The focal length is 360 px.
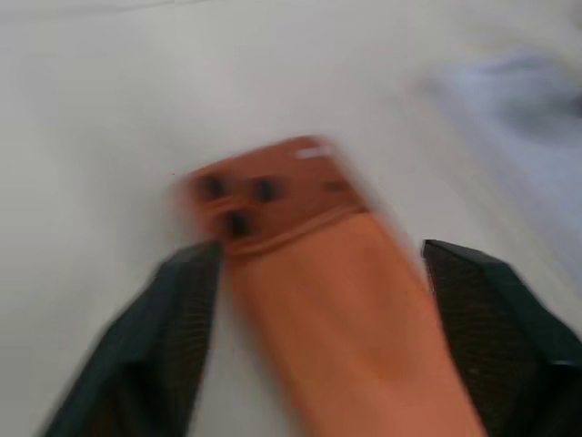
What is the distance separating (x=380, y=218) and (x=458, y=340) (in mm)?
82

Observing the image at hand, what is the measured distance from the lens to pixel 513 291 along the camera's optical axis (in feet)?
0.221

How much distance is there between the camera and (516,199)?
0.639ft

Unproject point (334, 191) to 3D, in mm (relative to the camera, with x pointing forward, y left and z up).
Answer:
(158, -19, 12)

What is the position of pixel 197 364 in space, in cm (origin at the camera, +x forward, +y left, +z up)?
(7.5, 2.0, -3.1)

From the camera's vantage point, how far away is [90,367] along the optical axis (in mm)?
62

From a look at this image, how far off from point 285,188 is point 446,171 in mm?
97

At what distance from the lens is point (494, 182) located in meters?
0.198

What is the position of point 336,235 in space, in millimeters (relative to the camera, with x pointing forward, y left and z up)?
(148, -19, -6)

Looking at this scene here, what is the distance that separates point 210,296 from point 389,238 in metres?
0.089

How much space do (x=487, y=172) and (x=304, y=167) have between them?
4.40 inches

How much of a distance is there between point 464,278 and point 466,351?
0.016 m

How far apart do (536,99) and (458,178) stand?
10.4 centimetres

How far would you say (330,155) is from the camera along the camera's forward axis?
0.553 feet

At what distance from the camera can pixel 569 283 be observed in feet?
0.579

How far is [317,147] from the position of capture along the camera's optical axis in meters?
0.169

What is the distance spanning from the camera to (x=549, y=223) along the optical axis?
0.629 feet

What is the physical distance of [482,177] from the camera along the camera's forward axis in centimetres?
19.8
